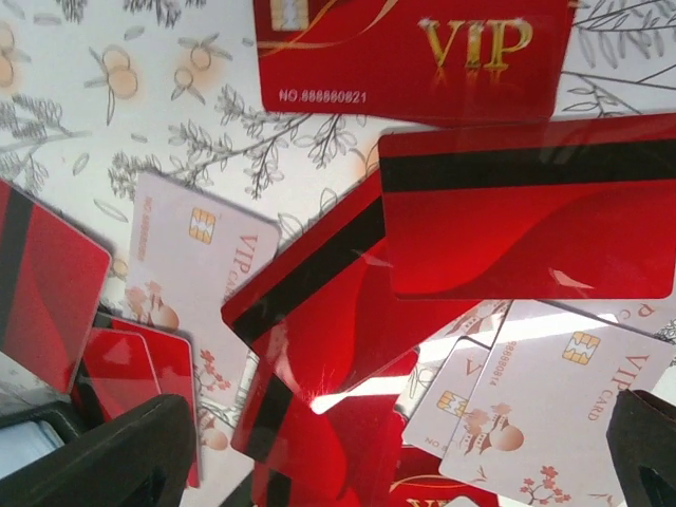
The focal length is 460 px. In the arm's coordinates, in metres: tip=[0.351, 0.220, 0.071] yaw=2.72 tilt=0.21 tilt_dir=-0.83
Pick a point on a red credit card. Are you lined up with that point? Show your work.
Red credit card: pixel (533, 206)
Going straight down, the gripper lands at: (443, 295)
Offset right in the image ≈ 0.026 m
Offset up in the image ≈ 0.032 m
Image right, in the arm's axes = (cos(yaw), sin(yaw)) = (cos(2.72), sin(2.72)) = (-0.912, 0.409)
Image up, in the arm's axes = (-sin(yaw), cos(yaw)) = (-0.409, -0.912)
Move = offset right × image right + offset up × image up = 0.026 × (-0.912, 0.409) + 0.032 × (-0.409, -0.912) = (-0.037, -0.019) m
New position = tip + move = (0.351, 0.220) + (-0.037, -0.019) = (0.314, 0.201) m
Distance to move = √((-0.037)² + (-0.019)²) = 0.042 m
Lined up (within 0.02 m)? 0.042 ≥ 0.02, so no
